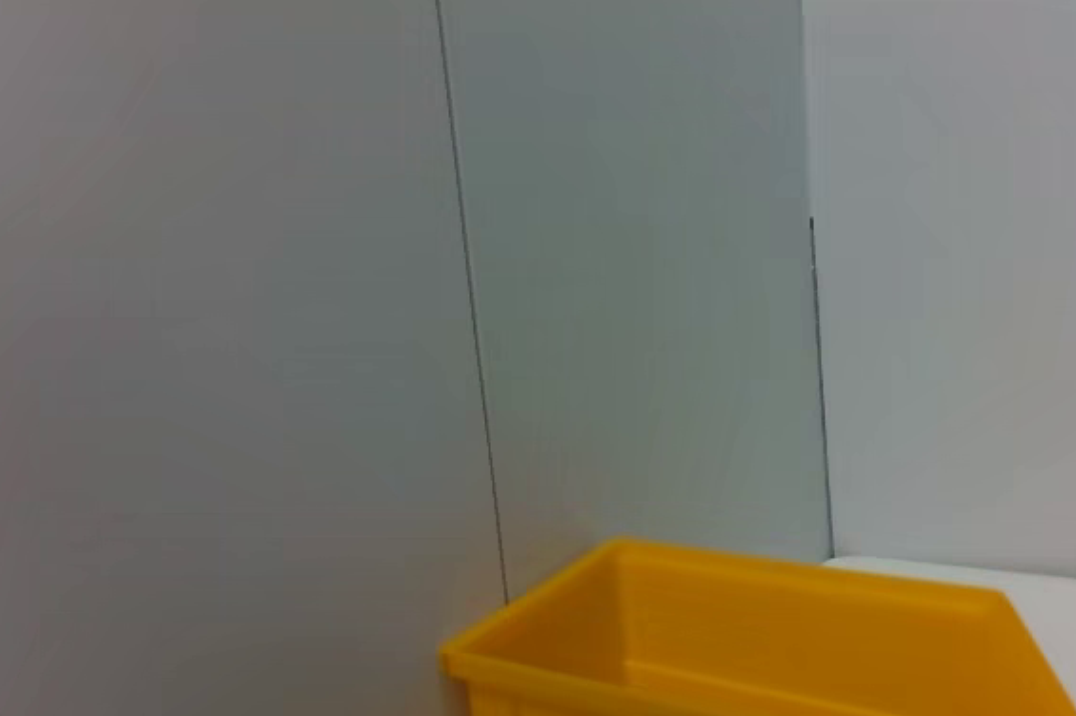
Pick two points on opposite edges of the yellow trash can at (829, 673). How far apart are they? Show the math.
Real size: about 23.8 cm
Opposite edges: (445, 673), (1054, 673)
Apparent size = 1054 - 445 = 609 px
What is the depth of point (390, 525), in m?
0.439
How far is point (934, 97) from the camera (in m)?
0.743
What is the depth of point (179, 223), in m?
0.352
